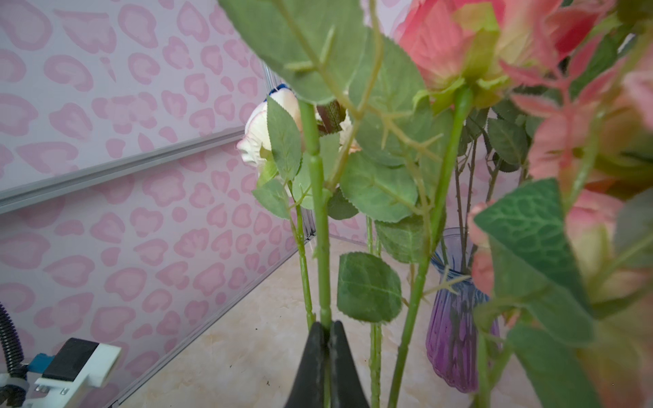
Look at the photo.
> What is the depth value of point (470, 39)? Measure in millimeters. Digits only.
95
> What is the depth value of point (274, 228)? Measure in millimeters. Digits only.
797
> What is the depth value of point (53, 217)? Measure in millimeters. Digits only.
416
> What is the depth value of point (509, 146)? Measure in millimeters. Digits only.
234
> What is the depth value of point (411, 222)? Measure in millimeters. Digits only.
123
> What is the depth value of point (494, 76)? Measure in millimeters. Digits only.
101
